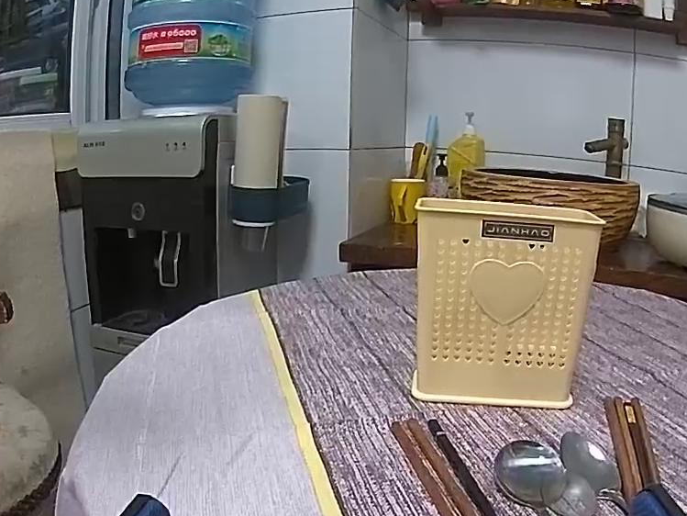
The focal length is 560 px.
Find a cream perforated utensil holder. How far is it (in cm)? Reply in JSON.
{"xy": [505, 277], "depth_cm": 41.1}
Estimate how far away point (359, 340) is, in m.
0.576
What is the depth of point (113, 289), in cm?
103.5
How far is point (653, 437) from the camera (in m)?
0.400
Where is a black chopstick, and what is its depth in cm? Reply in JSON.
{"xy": [434, 427], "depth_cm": 40.4}
